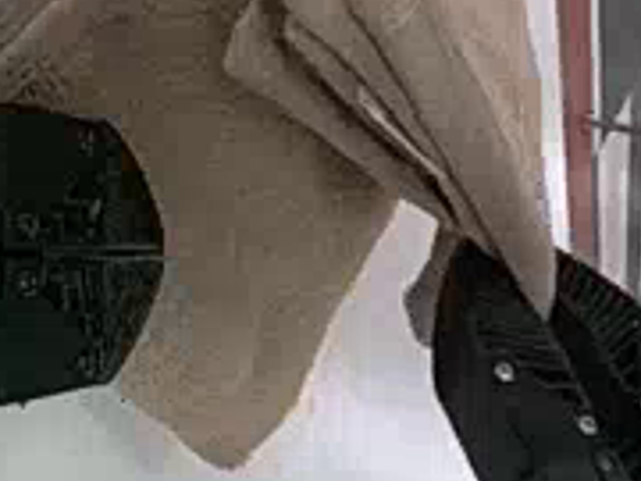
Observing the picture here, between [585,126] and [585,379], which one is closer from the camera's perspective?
[585,379]

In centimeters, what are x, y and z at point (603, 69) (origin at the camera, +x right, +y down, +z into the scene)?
(130.3, -78.7, 341.4)

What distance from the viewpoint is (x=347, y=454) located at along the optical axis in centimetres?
39.2

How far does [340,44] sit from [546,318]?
0.11 meters

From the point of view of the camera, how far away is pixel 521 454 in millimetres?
185

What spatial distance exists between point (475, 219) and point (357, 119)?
0.04 meters

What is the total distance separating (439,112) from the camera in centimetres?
17.0

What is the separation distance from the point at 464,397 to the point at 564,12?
9.618ft

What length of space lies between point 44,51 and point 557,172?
45.9 cm

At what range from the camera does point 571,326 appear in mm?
218

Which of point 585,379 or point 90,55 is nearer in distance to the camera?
point 90,55

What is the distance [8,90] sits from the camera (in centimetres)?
17.2

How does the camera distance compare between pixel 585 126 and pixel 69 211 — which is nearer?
pixel 69 211

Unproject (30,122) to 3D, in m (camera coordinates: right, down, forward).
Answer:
(-0.054, -0.022, 0.155)

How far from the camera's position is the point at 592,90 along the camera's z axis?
3.35m

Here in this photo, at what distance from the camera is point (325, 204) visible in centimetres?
21.6

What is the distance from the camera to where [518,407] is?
19.0 cm
